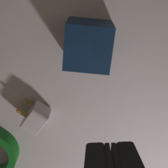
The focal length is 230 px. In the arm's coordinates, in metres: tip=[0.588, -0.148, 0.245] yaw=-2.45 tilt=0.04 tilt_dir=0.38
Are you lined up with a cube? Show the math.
Cube: pixel (88, 45)
Where the gripper would land: (96, 39)
Offset right in the image ≈ -0.011 m
Offset up in the image ≈ -0.007 m
Image right, in the arm's axes = (cos(yaw), sin(yaw)) = (cos(-2.45), sin(-2.45)) = (-0.770, -0.638)
Image up, in the arm's axes = (-sin(yaw), cos(yaw)) = (0.638, -0.770)
Move = offset right × image right + offset up × image up = -0.011 × (-0.770, -0.638) + (-0.007) × (0.638, -0.770) = (0.004, 0.012) m
Goal = tip + move = (0.588, -0.148) + (0.004, 0.012) = (0.592, -0.136) m
Length of the move = √(0.004² + 0.012²) = 0.013 m
Lined up (within 0.02 m)? 0.013 < 0.02, so yes
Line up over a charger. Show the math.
Charger: pixel (34, 116)
Where the gripper would land: (96, 39)
Offset right in the image ≈ -0.098 m
Offset up in the image ≈ -0.126 m
Image right, in the arm's axes = (cos(yaw), sin(yaw)) = (cos(-2.45), sin(-2.45)) = (-0.770, -0.638)
Image up, in the arm's axes = (-sin(yaw), cos(yaw)) = (0.638, -0.770)
Move = offset right × image right + offset up × image up = -0.098 × (-0.770, -0.638) + (-0.126) × (0.638, -0.770) = (-0.005, 0.160) m
Goal = tip + move = (0.588, -0.148) + (-0.005, 0.160) = (0.583, 0.012) m
Length of the move = √((-0.005)² + 0.160²) = 0.160 m
Already lined up (within 0.02 m)? 0.160 ≥ 0.02, so no
